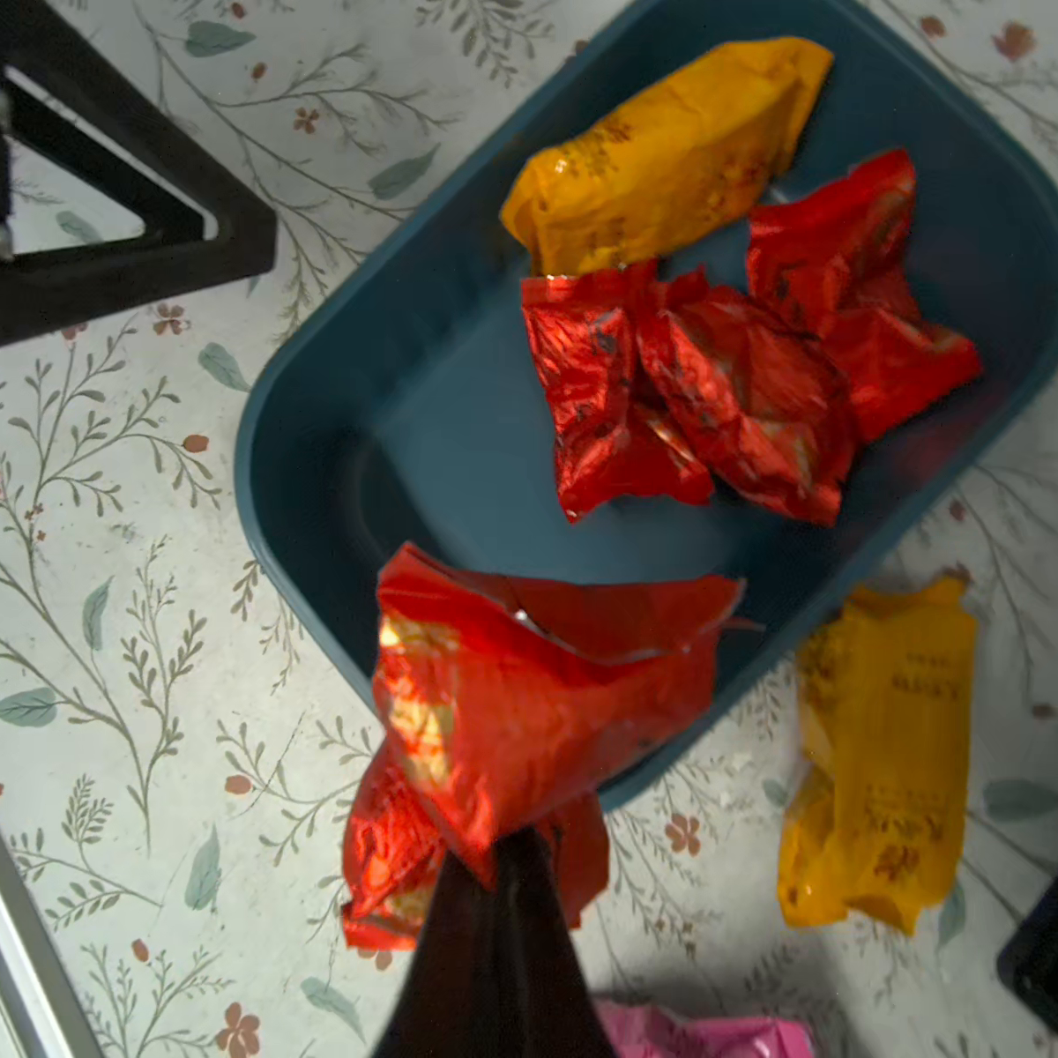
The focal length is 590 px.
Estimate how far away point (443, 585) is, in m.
0.083
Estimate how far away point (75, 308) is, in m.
0.128
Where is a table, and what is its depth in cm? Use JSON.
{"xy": [45, 549], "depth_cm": 25.2}
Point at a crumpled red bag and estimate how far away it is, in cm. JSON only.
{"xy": [531, 696], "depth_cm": 7.8}
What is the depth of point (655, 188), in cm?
19.3
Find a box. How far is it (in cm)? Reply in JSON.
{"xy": [459, 432], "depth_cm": 24.4}
